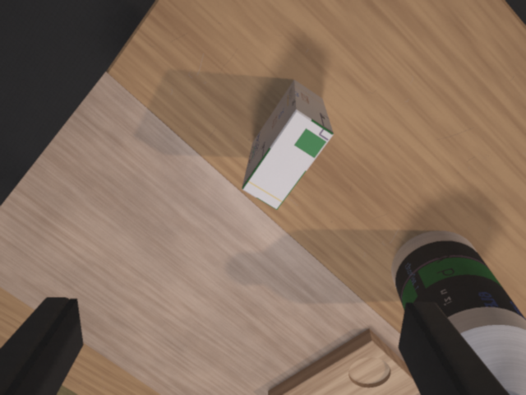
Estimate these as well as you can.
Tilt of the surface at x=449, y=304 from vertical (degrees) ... 0
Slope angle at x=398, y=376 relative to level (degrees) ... 0
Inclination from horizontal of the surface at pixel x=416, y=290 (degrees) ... 90
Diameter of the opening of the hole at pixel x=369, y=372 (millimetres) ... 38
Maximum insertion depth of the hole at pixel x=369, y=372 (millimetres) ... 5
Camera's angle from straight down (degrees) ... 26
